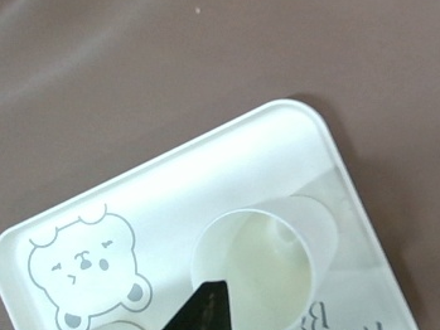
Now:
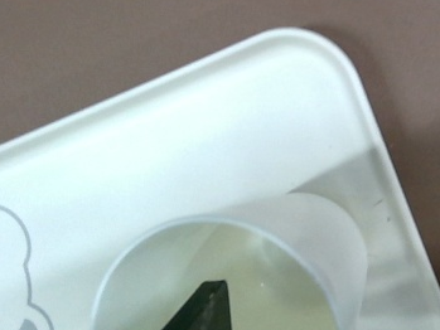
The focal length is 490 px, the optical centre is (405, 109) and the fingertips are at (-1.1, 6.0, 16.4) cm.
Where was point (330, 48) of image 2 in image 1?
[308, 110]
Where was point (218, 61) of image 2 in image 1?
[242, 120]
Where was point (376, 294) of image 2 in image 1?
[344, 254]
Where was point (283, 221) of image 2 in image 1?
[284, 210]
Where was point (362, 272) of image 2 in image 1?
[333, 240]
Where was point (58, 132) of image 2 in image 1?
[151, 167]
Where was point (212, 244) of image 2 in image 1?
[248, 226]
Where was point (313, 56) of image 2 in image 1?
[299, 114]
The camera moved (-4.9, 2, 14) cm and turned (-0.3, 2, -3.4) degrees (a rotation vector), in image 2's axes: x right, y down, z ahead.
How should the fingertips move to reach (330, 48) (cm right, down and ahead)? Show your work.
Same point in image 1: (308, 110)
Lens distortion: small
Without the rotation = (308, 110) rotated by (0.3, -2, 3.4) degrees = (290, 101)
Shift in y = 101 - 48 = 53 px
Pixels from centre = 101 - 109 = -8 px
Depth = (focal length * move down - pixels from centre * move ahead) / shift = (490 * 2 - (-8) * 14) / 53 = (980 - (-112)) / 53 = 1092 / 53 = 20.6 cm
Right of the camera = (x - centre x) * depth / focal length = (330 - 405) * 20.6 / 490 = -3.2 cm
Down from the camera = (y - centre y) * depth / focal length = (48 - 109) * 20.6 / 490 = -2.6 cm
Offset = (right, down, depth) - fingertips = (-3.2, -2.6, 20.6) - (-1.1, 6.0, 16.4) = (-2.1, -8.6, 4.2) cm
Would closing now pinch that exact spot? no
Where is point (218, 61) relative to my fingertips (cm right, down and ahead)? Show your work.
Same point in image 1: (242, 120)
Lens distortion: small
Without the rotation = (242, 120) rotated by (0.3, -2, 3.4) degrees = (222, 107)
Shift in y = 107 - 61 = 46 px
Pixels from centre = 107 - 109 = -2 px
Depth = (focal length * move down - pixels from centre * move ahead) / shift = (490 * 2 - (-2) * 14) / 46 = (980 - (-28)) / 46 = 1008 / 46 = 21.9 cm
Right of the camera = (x - centre x) * depth / focal length = (218 - 405) * 21.9 / 490 = -8.4 cm
Down from the camera = (y - centre y) * depth / focal length = (61 - 109) * 21.9 / 490 = -2.1 cm
Offset = (right, down, depth) - fingertips = (-8.4, -2.1, 21.9) - (-1.1, 6.0, 16.4) = (-7.3, -8.1, 5.5) cm
Would closing now pinch that exact spot? no
